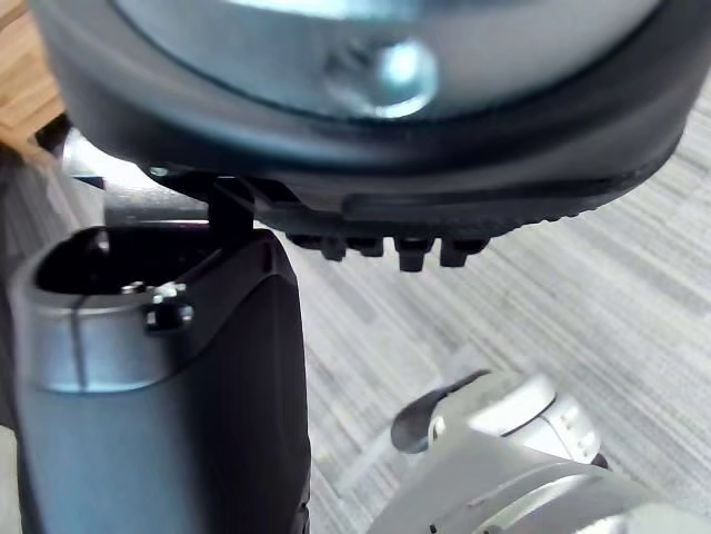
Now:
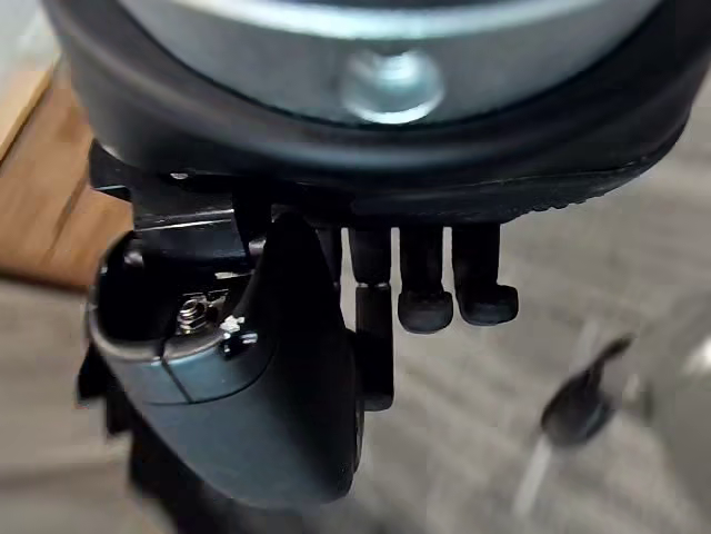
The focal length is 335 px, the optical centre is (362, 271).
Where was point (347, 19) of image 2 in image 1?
moved
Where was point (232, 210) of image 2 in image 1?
moved
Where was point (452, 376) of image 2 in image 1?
hidden
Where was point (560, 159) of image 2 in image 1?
on the gripper
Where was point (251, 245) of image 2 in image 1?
moved
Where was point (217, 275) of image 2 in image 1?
moved
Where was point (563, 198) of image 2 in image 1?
on the gripper
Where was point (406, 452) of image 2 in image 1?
hidden
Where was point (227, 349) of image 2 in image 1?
on the gripper
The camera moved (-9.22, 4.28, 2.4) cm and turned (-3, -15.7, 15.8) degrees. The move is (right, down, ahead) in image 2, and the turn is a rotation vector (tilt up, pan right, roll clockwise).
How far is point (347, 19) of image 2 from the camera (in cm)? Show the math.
In image 1: it moved, so can't triangulate
Estimated depth: about 4.0 cm
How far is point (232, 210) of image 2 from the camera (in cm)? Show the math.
In image 1: it moved, so can't triangulate
Estimated depth: about 5.5 cm
